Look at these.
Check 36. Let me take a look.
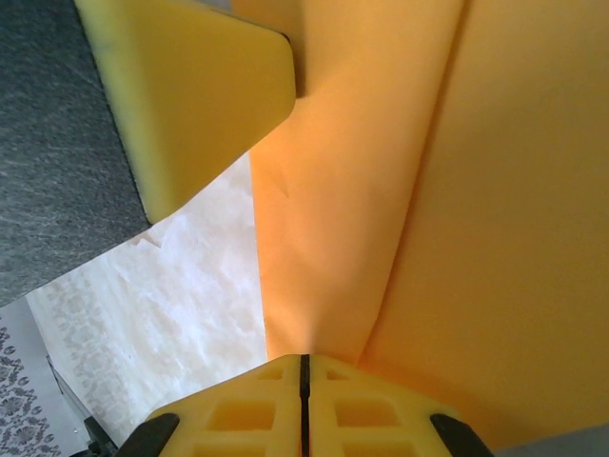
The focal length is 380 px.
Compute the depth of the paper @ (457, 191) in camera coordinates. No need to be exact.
Approx. 6 cm.
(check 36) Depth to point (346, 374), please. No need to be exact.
Approx. 8 cm.
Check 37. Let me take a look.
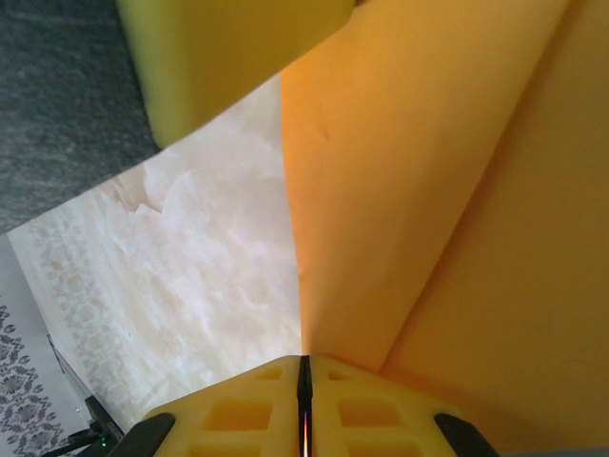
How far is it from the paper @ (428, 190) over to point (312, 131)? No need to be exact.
Approx. 3 cm.
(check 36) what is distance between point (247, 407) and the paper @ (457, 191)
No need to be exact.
Approx. 5 cm.
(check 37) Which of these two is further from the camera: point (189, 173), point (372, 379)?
Point (189, 173).
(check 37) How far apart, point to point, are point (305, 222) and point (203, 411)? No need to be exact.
Approx. 4 cm.
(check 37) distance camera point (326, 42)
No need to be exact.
Approx. 7 cm.
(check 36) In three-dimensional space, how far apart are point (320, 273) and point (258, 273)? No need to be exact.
Approx. 3 cm.
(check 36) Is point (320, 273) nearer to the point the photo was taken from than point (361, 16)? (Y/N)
N.
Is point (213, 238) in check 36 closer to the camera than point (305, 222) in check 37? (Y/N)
N.
